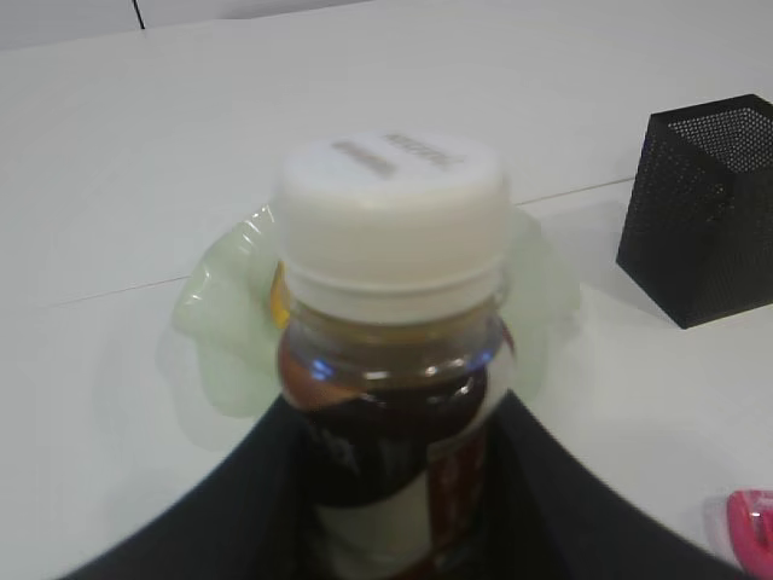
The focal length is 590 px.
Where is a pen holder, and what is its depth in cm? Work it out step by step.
Position in the image: (696, 244)
Edge pixels: (695, 106), (695, 324)
Span in the image = 324 − 106 = 218 px
True span ≈ 12.7 cm
Distance from the camera = focal length × true span ÷ span in the image = 590 × 12.7 ÷ 218 = 34.4 cm
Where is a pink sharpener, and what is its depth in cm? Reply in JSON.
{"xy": [750, 508], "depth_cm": 25.5}
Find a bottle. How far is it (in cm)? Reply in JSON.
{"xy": [395, 355], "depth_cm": 7.7}
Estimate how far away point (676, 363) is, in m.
0.34
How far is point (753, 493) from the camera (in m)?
0.26
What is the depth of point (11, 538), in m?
0.29
